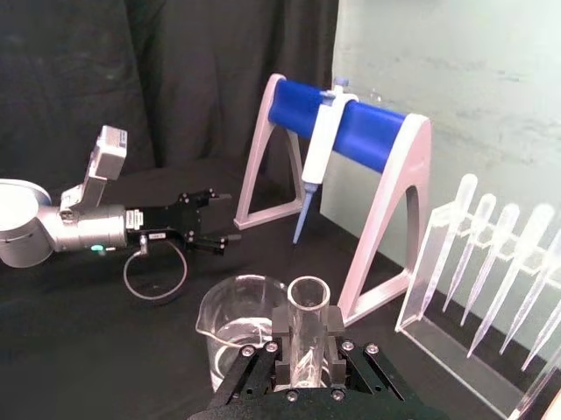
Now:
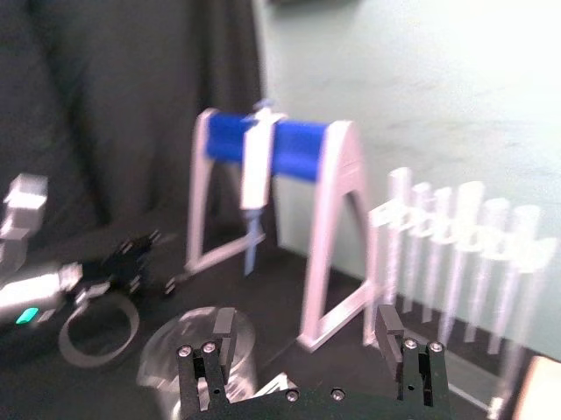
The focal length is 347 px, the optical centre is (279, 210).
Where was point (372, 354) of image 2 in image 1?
[400, 342]
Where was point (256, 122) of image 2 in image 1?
[327, 99]
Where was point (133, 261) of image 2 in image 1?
[191, 214]
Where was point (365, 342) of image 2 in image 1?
[397, 328]
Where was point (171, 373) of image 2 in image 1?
[219, 321]
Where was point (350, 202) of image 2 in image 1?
[406, 194]
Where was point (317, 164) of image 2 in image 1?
[385, 154]
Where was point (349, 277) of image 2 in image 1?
[388, 262]
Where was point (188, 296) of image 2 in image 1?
[233, 251]
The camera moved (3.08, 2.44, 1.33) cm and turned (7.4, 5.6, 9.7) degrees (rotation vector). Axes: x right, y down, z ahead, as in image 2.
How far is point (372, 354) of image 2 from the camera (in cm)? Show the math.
Match in image 1: (400, 342)
Lens distortion: small
With the camera's turn undone = (400, 342) rotated by (-7.4, -5.6, -9.7) degrees = (393, 370)
Parallax in x = 393 - 372 = 21 px
Pixels from centre = 393 - 279 = 114 px
Depth = (focal length * move right - pixels from centre * move ahead) / parallax = (347 * 3.08 - 114 * 1.33) / 21 = (1068.76 - 151.62) / 21 = 917.14 / 21 = 43.7 cm
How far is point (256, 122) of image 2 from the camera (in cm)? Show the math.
Match in image 1: (327, 99)
Lens distortion: small
With the camera's turn undone = (327, 99) rotated by (-7.4, -5.6, -9.7) degrees = (277, 144)
Parallax in y = 144 - 122 = 22 px
Pixels from centre = 144 - 210 = -66 px
Depth = (focal length * move down - pixels from centre * move ahead) / parallax = (347 * 2.44 - (-66) * 1.33) / 22 = (846.68 - (-87.78)) / 22 = 934.46 / 22 = 42.5 cm
